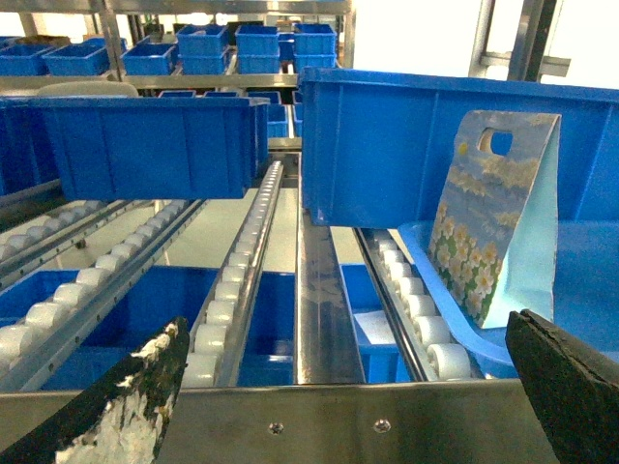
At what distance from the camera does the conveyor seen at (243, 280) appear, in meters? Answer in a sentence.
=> The estimated depth of the conveyor seen at (243, 280) from the camera is 0.388 m.
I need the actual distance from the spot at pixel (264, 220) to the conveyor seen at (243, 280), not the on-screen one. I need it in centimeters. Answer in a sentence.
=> The spot at pixel (264, 220) and the conveyor seen at (243, 280) sit about 18.0 cm from each other.
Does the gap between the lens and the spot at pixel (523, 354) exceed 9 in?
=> No
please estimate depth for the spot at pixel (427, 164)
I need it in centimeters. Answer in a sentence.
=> The camera is separated from the spot at pixel (427, 164) by 42.6 cm.
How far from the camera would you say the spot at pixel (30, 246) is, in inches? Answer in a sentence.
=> The spot at pixel (30, 246) is at a depth of 22.7 in.
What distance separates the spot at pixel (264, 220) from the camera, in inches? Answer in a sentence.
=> The distance between the lens and the spot at pixel (264, 220) is 21.8 in.
